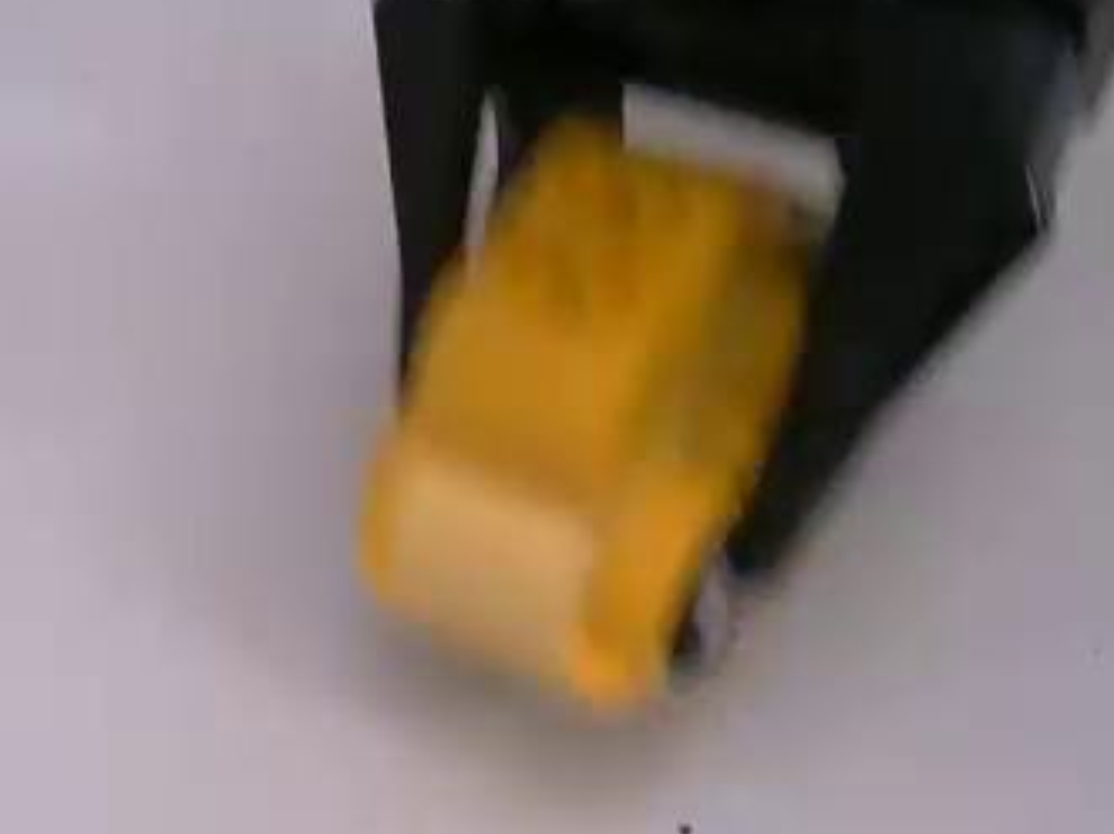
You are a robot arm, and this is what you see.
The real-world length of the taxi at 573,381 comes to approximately 8.1 centimetres.
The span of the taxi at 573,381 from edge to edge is 5.4 centimetres.
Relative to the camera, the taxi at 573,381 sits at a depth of 18.5 centimetres.
